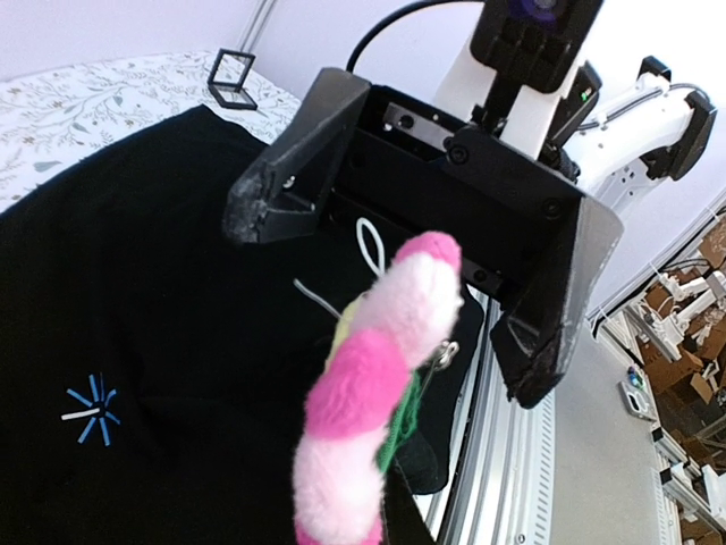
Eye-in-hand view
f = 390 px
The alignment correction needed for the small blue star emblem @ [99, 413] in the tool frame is 6.8 inches left and 3.4 inches down.
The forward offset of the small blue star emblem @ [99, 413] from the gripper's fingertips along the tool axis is 3.2 inches.
